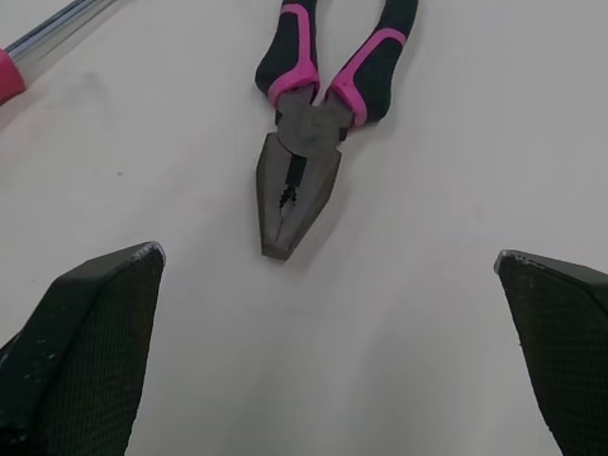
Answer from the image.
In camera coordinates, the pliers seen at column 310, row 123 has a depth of sixteen centimetres.
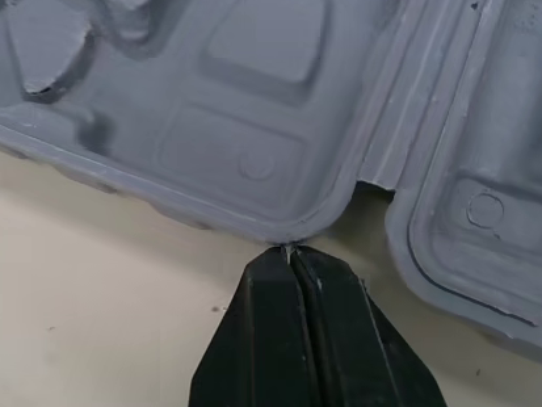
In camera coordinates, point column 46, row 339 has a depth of eleven centimetres.
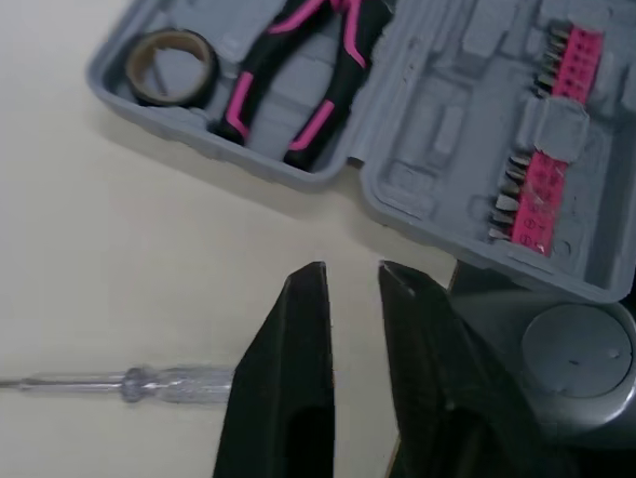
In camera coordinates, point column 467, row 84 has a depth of twenty centimetres.
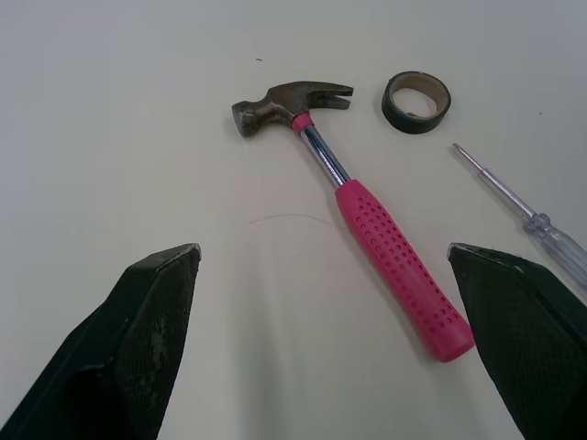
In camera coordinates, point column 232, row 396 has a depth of seventeen centimetres.
